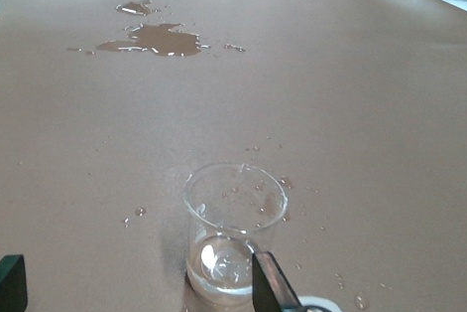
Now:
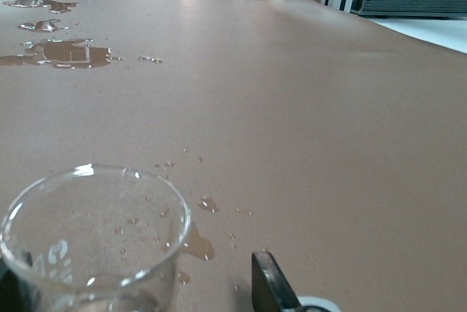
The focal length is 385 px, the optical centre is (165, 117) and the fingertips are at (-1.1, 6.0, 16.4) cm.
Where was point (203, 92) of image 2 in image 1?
[282, 84]
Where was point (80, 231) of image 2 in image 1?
[211, 200]
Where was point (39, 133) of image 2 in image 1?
[153, 118]
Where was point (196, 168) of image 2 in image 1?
[277, 153]
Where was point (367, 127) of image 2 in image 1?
[427, 125]
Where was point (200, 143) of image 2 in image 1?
[280, 132]
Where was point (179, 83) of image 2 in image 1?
[261, 74]
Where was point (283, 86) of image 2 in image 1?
[354, 80]
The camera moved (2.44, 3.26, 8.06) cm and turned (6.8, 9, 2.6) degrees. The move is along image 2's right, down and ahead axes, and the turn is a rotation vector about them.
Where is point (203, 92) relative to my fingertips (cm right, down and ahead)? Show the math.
In image 1: (282, 84)
Lens distortion: small
With the camera's turn undone = (282, 84) rotated by (-6.8, -9, -2.6) degrees = (218, 126)
Disparity in y = 126 − 92 = 34 px
Pixels from centre = 126 − 117 = 9 px
Depth = (focal length × move down − pixels from centre × move ahead) / disparity = (385 × 3.26 − 9 × 8.06) / 34 = (1255.1 − 72.54) / 34 = 1182.56 / 34 = 34.8 cm
Right of the camera = (x − centre x) × depth / focal length = (203 − 165) × 34.8 / 385 = 3.4 cm
Down from the camera = (y − centre y) × depth / focal length = (92 − 117) × 34.8 / 385 = -2.3 cm
From the fingertips = (right, down, depth) − fingertips = (3.4, -2.3, 34.8) − (-1.1, 6.0, 16.4) = (4.5, -8.3, 18.4) cm
Between the fingers? no
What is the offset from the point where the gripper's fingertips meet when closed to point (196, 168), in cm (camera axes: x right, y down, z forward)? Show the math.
In image 1: (277, 153)
Lens distortion: small
With the camera's turn undone = (277, 153) rotated by (-6.8, -9, -2.6) degrees = (218, 194)
Disparity in y = 194 − 168 = 26 px
Pixels from centre = 194 − 117 = 77 px
Depth = (focal length × move down − pixels from centre × move ahead) / disparity = (385 × 3.26 − 77 × 8.06) / 26 = (1255.1 − 620.62) / 26 = 634.48 / 26 = 24.4 cm
Right of the camera = (x − centre x) × depth / focal length = (196 − 165) × 24.4 / 385 = 2.0 cm
Down from the camera = (y − centre y) × depth / focal length = (168 − 117) × 24.4 / 385 = 3.2 cm
From the fingertips = (right, down, depth) − fingertips = (2.0, 3.2, 24.4) − (-1.1, 6.0, 16.4) = (3.1, -2.8, 8.0) cm
Between the fingers? no
